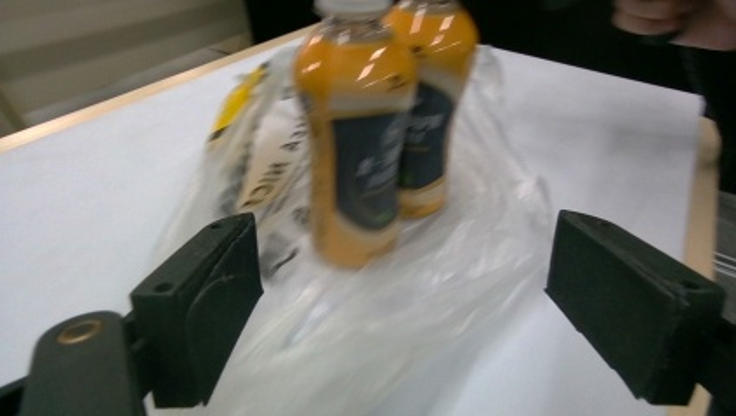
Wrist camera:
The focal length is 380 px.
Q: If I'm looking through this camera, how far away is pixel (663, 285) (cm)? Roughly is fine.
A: 7 cm
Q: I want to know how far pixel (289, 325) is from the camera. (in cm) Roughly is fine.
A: 21 cm
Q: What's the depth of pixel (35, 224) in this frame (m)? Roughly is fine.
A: 0.27 m
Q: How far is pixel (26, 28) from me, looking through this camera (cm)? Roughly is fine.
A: 116 cm
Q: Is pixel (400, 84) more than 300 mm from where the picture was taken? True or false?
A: false
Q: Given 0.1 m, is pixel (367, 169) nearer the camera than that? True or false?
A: false
